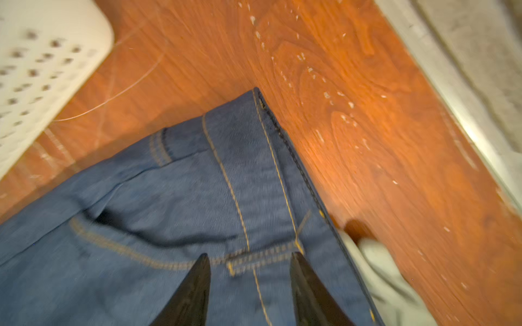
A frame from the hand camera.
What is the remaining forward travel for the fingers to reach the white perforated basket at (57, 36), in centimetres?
Approximately 5.1 centimetres.

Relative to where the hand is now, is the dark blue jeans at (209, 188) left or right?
Left for the dark blue jeans at (209, 188).

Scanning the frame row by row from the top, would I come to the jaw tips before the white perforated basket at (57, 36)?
No.

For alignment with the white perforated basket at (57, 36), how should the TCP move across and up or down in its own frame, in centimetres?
Move 9.9 centimetres to the left and 9.9 centimetres up.

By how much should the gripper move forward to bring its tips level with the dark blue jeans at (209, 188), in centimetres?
5.7 centimetres from the fingertips.

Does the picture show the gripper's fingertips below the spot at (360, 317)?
No.

